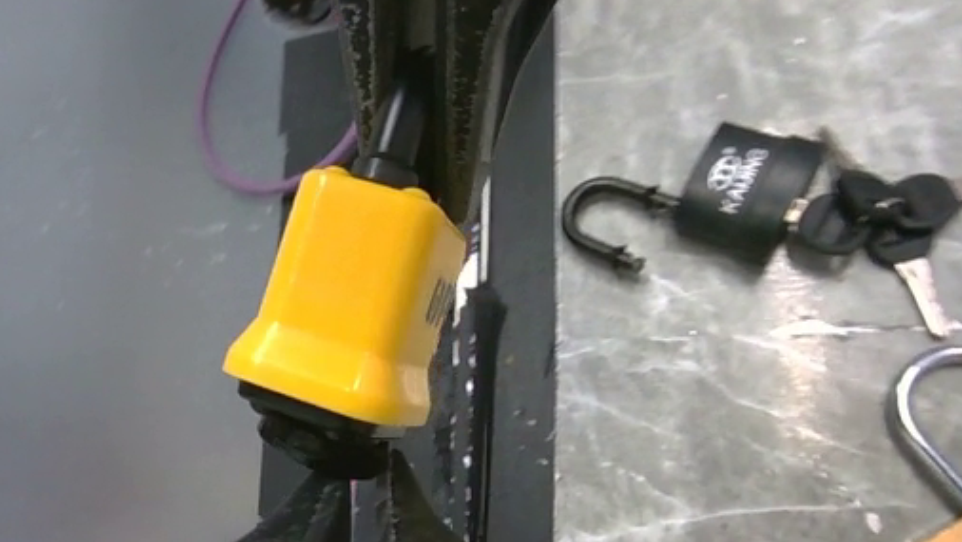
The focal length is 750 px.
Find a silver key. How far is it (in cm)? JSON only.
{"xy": [915, 272], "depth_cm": 32.6}
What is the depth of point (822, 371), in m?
0.331
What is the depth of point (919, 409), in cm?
31.6
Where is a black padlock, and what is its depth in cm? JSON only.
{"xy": [738, 208], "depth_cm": 33.3}
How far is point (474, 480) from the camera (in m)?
0.373
